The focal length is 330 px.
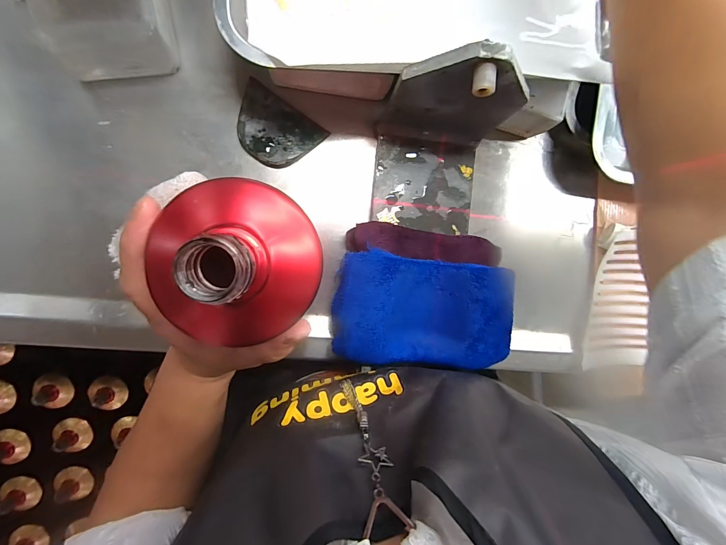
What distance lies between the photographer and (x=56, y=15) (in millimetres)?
248

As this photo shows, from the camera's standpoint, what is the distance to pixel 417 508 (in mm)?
173

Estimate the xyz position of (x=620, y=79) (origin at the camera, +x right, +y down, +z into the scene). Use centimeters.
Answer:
(18.4, -13.8, 23.8)

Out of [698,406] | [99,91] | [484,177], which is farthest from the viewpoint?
[484,177]

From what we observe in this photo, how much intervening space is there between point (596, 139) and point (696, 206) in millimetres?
153

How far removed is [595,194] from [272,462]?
405mm

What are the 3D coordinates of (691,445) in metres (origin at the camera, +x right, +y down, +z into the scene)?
(0.160, 0.085, 0.163)

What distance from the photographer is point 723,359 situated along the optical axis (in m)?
0.161

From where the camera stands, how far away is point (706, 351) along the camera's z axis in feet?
0.548

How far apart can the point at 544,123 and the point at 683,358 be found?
0.775 feet

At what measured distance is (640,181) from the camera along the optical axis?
0.237 m

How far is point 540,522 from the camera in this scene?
5.90 inches

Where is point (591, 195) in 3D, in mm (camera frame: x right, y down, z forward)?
(252, -85, 369)

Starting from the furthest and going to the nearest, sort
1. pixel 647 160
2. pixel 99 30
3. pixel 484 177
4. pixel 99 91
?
pixel 484 177 > pixel 99 91 > pixel 99 30 > pixel 647 160

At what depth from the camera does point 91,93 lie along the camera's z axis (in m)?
0.289

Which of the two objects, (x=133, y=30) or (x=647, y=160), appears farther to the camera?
(x=133, y=30)

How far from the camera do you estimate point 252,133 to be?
0.303 metres

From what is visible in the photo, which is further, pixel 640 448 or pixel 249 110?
pixel 249 110

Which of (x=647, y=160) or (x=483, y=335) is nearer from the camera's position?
(x=647, y=160)

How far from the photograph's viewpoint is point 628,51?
0.229 metres

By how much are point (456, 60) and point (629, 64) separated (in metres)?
0.124

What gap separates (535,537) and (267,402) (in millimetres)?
205

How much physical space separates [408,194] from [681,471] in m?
0.260
